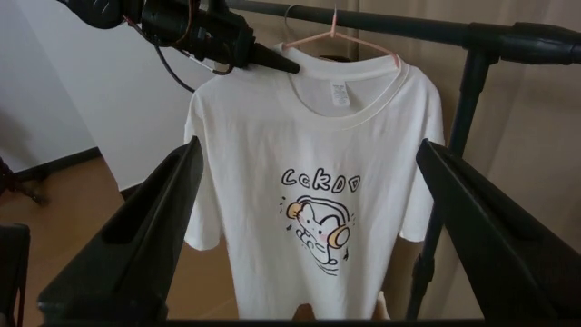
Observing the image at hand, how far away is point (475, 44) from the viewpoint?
277 millimetres

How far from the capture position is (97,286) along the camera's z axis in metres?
0.07

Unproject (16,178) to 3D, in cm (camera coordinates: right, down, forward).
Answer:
(-179.8, 9.3, 189.8)

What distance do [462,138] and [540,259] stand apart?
11.42 inches

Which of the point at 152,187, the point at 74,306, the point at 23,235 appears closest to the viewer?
the point at 74,306

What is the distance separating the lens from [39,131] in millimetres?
1950

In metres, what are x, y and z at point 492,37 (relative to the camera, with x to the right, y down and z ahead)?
(0.188, -0.117, 0.265)

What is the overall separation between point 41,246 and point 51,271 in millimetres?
237

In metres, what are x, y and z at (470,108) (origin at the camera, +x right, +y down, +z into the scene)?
(0.199, -0.061, 0.314)

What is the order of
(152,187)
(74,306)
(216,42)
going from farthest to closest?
(216,42) → (152,187) → (74,306)

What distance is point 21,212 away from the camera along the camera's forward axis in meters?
1.82

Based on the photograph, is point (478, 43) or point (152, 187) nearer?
point (152, 187)

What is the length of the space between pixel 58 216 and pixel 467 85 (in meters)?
2.21

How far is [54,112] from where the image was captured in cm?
195.6

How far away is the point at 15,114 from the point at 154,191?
245.1 centimetres

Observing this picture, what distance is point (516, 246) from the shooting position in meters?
0.09

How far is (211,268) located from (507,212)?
4.949 ft

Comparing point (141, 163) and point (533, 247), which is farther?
point (141, 163)

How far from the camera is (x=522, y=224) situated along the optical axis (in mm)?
94

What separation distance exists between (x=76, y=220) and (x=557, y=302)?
2164 millimetres

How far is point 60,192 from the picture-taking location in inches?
77.23

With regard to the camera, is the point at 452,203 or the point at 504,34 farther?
the point at 504,34

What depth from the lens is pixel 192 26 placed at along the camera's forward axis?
357 mm
